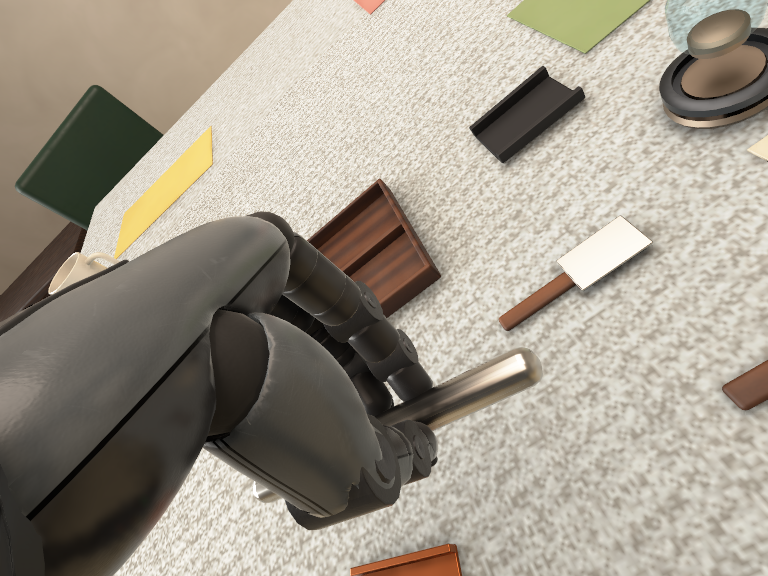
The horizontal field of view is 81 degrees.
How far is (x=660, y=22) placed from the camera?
15.74 inches

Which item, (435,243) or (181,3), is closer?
(435,243)

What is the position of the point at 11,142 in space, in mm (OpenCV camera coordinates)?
(-2071, -809, 2504)

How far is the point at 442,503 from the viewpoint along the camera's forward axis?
0.308 meters

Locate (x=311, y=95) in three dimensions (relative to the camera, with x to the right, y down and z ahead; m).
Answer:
(-0.128, -0.340, 0.796)

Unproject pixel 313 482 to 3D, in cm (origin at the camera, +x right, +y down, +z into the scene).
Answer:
(-1.5, 4.1, 9.6)

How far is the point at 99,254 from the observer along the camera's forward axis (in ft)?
2.726

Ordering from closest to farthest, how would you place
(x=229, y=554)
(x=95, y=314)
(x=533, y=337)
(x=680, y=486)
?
(x=95, y=314) < (x=680, y=486) < (x=533, y=337) < (x=229, y=554)

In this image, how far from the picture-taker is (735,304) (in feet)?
0.860

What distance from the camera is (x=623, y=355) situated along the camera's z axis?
28.5cm

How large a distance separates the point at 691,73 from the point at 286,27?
3.328 ft

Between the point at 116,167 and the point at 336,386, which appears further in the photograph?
the point at 116,167

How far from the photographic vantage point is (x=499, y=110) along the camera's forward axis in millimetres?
456

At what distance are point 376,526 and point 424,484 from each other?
48 millimetres

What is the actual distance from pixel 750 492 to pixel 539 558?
0.369ft

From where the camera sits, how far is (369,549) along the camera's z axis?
1.059 ft

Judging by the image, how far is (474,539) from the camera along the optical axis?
0.934 feet

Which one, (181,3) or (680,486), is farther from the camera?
(181,3)

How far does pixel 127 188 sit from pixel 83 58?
1654 millimetres

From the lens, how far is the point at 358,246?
0.495 meters

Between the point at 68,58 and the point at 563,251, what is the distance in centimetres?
290.1

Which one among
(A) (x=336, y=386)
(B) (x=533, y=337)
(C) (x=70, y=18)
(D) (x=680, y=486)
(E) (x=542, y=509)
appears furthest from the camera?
(C) (x=70, y=18)

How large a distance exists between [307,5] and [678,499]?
1.207 m
